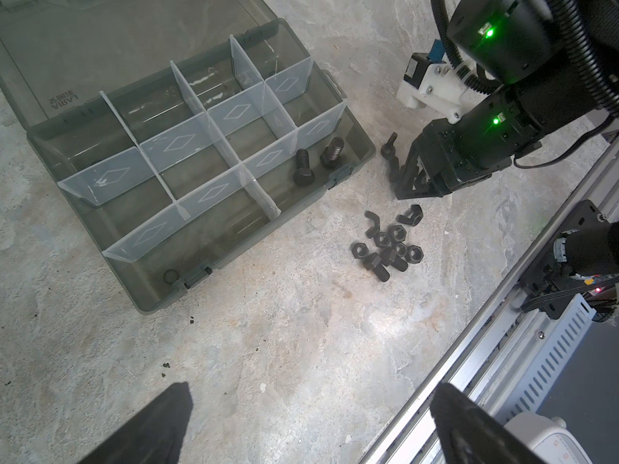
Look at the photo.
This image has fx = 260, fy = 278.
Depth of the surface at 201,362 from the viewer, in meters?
0.270
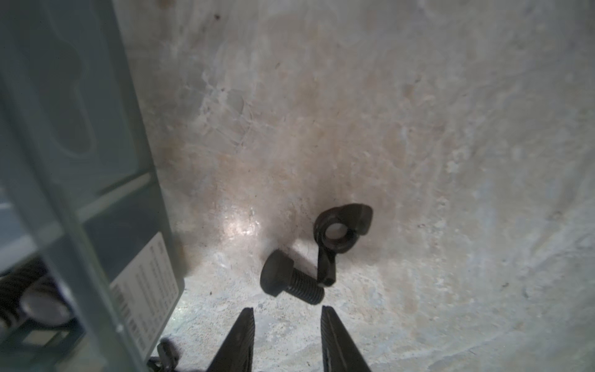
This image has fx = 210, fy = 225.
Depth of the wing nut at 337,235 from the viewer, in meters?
0.103
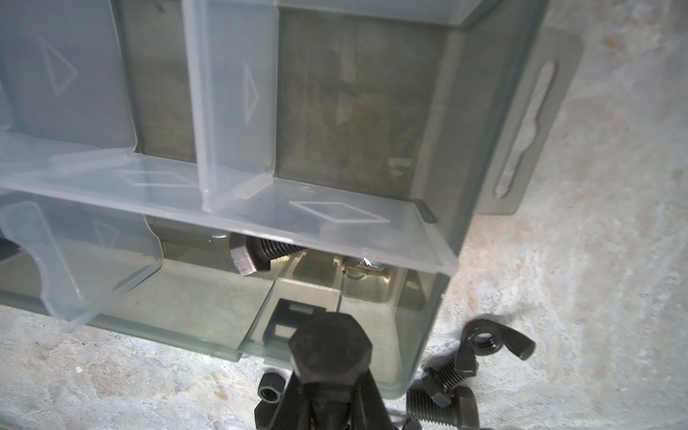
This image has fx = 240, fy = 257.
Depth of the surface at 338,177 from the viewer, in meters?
0.119
